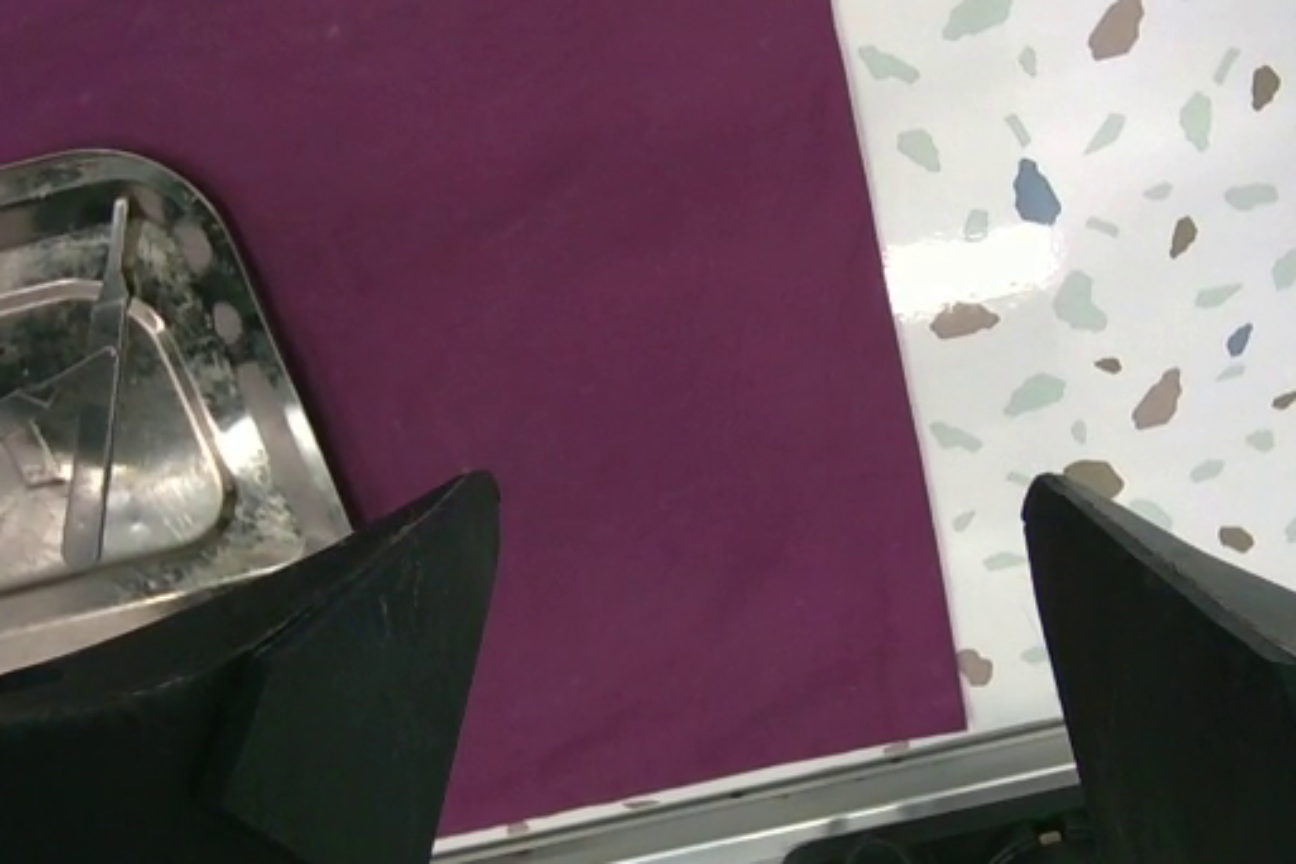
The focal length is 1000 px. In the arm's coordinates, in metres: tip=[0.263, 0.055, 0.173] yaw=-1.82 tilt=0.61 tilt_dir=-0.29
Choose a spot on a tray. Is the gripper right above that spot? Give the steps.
Tray: at (135, 466)
Going straight down, the gripper lands at: (752, 297)
Gap right in the image ~ -0.196 m
Gap up in the image ~ -0.052 m
Image right, in the arm's axes = (cos(yaw), sin(yaw)) = (cos(-1.82), sin(-1.82)) = (-0.247, -0.969)
Image up, in the arm's axes = (-sin(yaw), cos(yaw)) = (0.969, -0.247)
Move = gap right * image right + gap up * image up = -0.196 * (-0.247, -0.969) + (-0.052) * (0.969, -0.247) = (-0.002, 0.203) m
New position = tip + move = (0.263, 0.055) + (-0.002, 0.203) = (0.261, 0.258) m
Length of the move = sqrt((-0.002)**2 + 0.203**2) = 0.203 m
Lined up (within 0.02 m)? 0.203 >= 0.02, so no
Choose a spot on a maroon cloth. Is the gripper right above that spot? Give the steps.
Maroon cloth: at (478, 29)
Going straight down, the gripper lands at: (752, 297)
Gap right in the image ~ -0.077 m
Gap up in the image ~ 0.079 m
Image right, in the arm's axes = (cos(yaw), sin(yaw)) = (cos(-1.82), sin(-1.82)) = (-0.247, -0.969)
Image up, in the arm's axes = (-sin(yaw), cos(yaw)) = (0.969, -0.247)
Move = gap right * image right + gap up * image up = -0.077 * (-0.247, -0.969) + 0.079 * (0.969, -0.247) = (0.096, 0.055) m
New position = tip + move = (0.263, 0.055) + (0.096, 0.055) = (0.359, 0.110) m
Length of the move = sqrt(0.096**2 + 0.055**2) = 0.111 m
Lined up (within 0.02 m)? 0.111 >= 0.02, so no
